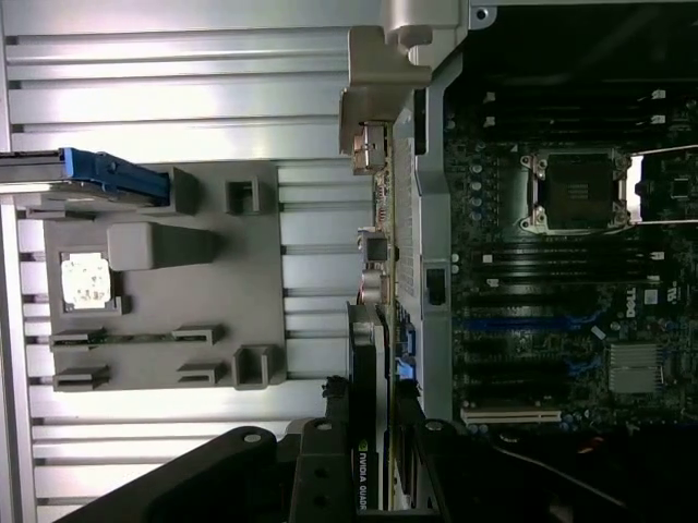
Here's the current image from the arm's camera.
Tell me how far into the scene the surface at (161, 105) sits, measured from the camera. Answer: 39.3 cm
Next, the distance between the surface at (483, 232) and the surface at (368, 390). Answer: 27.3 cm
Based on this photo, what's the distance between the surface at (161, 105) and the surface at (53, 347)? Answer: 23.7 cm
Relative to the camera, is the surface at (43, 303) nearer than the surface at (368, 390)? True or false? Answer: False
